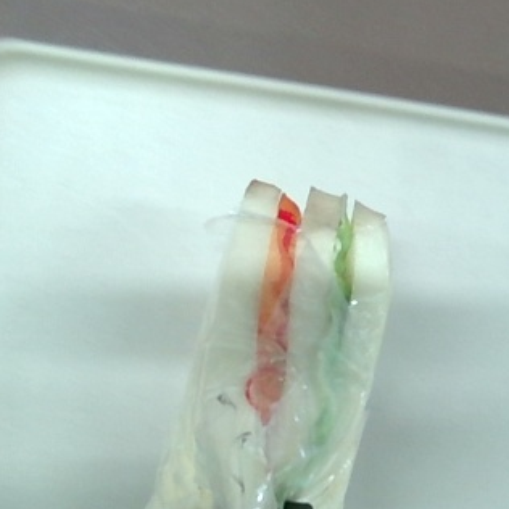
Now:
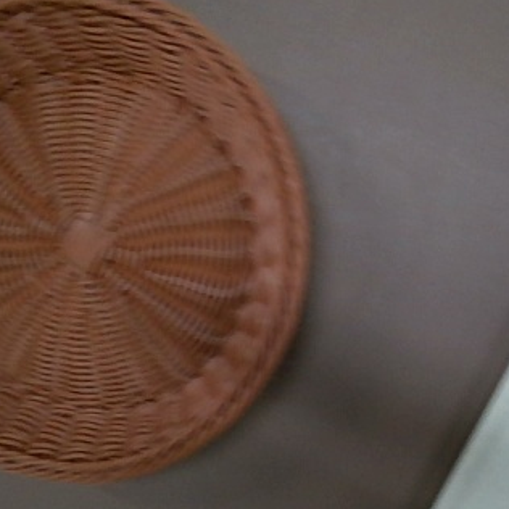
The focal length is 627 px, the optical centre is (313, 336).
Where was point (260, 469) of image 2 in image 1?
out of view
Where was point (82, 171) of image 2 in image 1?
out of view
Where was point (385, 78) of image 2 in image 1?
out of view
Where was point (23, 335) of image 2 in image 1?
out of view
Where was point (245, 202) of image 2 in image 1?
out of view
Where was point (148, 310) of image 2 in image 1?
out of view
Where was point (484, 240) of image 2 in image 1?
out of view
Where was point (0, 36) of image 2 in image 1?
out of view
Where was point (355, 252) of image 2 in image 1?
out of view
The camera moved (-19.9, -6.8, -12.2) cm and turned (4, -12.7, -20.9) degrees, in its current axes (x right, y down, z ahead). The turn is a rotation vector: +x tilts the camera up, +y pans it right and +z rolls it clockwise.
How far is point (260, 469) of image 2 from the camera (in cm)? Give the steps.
Same point in image 1: out of view, so can't triangulate
Depth by eye ~ 42.6 cm
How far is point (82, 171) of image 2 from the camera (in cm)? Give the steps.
Same point in image 1: out of view, so can't triangulate
Depth by eye ~ 40.2 cm
